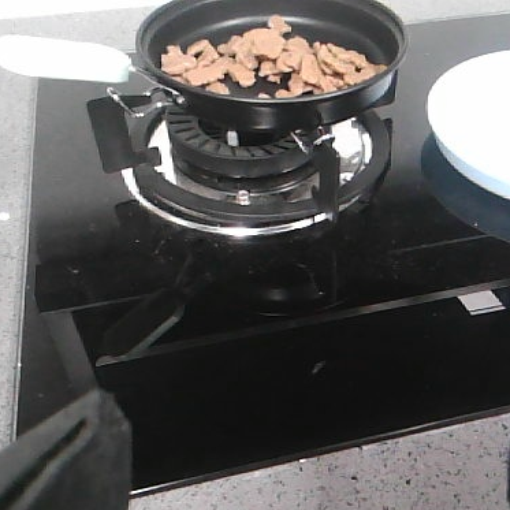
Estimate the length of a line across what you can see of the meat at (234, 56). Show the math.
Physical span ≈ 13.2 cm
Edge pixels: (160, 56), (367, 56)
Apparent span = 367 - 160 = 207 px
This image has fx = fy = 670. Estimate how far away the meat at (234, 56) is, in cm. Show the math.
Distance from the camera = focal length × physical span / apparent span = 670 × 13.2 / 207 = 42.7 cm
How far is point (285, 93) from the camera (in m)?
0.40
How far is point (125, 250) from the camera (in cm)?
40.4
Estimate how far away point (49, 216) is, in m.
0.42
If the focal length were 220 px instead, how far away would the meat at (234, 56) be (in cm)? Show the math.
Distance from the camera = focal length × physical span / apparent span = 220 × 13.2 / 207 = 14.0 cm
